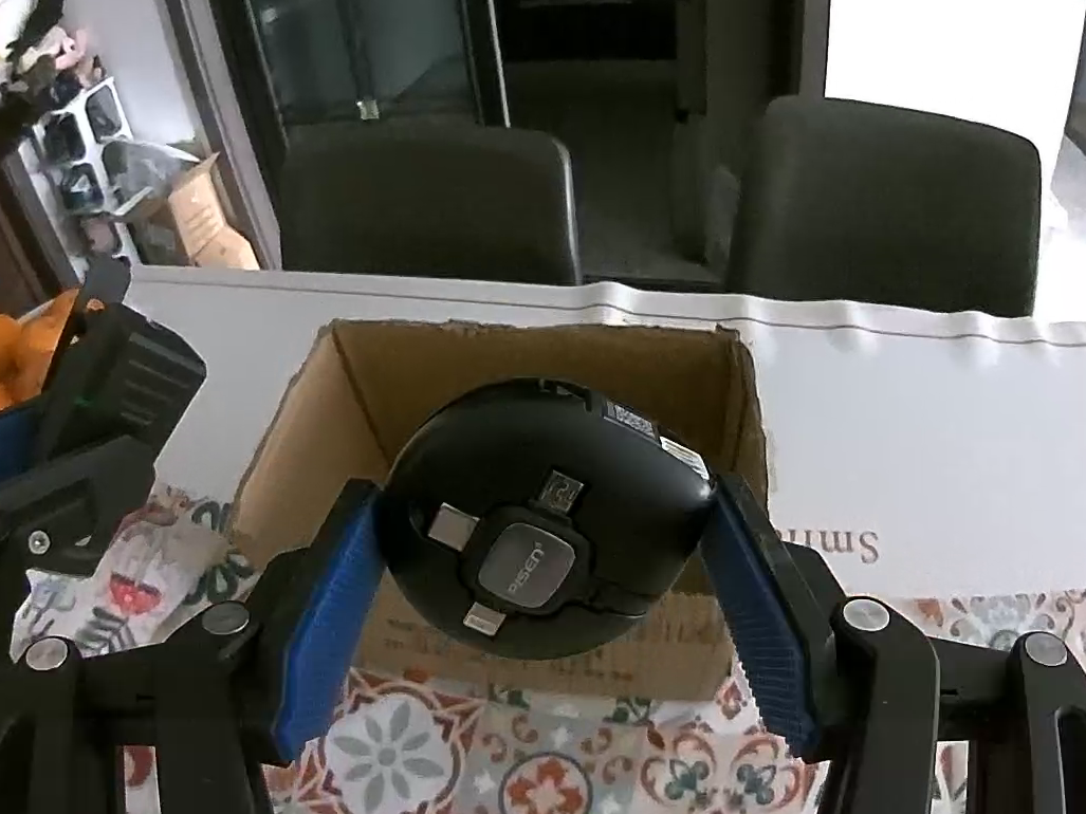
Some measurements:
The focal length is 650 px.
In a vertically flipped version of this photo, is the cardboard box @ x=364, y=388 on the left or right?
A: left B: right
A
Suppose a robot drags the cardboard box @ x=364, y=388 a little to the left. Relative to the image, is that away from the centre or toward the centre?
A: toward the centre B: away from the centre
B
